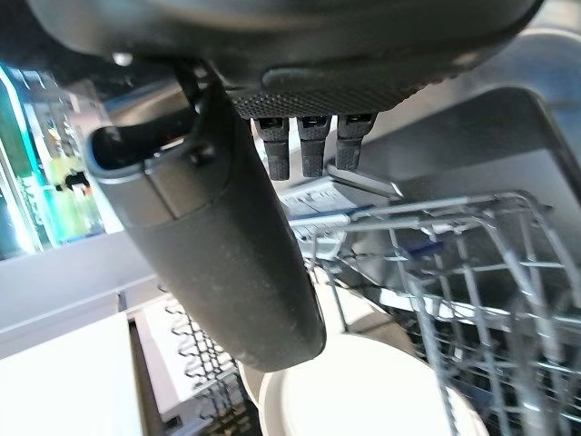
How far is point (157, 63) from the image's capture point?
0.046 m

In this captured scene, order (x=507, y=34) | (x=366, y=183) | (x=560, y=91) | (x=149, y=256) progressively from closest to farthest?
(x=507, y=34), (x=149, y=256), (x=560, y=91), (x=366, y=183)

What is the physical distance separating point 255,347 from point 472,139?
0.201m

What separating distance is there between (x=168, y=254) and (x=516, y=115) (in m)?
0.214

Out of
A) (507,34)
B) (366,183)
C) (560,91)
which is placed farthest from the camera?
(366,183)

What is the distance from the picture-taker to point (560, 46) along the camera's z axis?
0.141 meters

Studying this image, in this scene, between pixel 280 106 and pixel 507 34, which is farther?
pixel 280 106

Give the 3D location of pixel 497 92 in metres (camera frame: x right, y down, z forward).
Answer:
(0.126, -0.082, 0.167)

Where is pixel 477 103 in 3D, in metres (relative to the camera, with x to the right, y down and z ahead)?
(0.119, -0.079, 0.176)

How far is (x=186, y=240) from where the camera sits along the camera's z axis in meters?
0.060

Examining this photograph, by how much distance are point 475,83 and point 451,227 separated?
114mm

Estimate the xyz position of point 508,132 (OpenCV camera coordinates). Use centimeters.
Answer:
(14.2, -6.1, 17.9)

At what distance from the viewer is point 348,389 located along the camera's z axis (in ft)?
0.892

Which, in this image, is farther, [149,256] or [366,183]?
[366,183]

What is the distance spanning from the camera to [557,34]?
0.138 meters

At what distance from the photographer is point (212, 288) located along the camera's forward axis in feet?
0.228

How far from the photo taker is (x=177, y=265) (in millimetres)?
65

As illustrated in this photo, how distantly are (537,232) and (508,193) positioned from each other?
0.043 meters

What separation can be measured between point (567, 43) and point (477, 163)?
0.264 ft

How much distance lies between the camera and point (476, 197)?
211 mm

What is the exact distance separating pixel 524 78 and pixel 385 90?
0.495 feet

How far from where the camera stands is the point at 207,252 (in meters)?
0.063

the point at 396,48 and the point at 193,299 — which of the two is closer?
the point at 396,48
